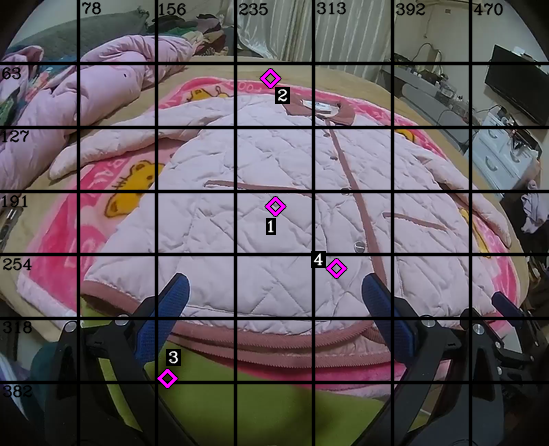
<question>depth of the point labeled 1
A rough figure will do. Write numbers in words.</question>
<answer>twenty-five centimetres</answer>
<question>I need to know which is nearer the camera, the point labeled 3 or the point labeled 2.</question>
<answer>the point labeled 3</answer>
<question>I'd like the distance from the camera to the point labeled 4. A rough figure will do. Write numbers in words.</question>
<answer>twenty centimetres</answer>
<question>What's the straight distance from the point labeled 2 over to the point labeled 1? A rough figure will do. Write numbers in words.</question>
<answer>ninety-two centimetres</answer>
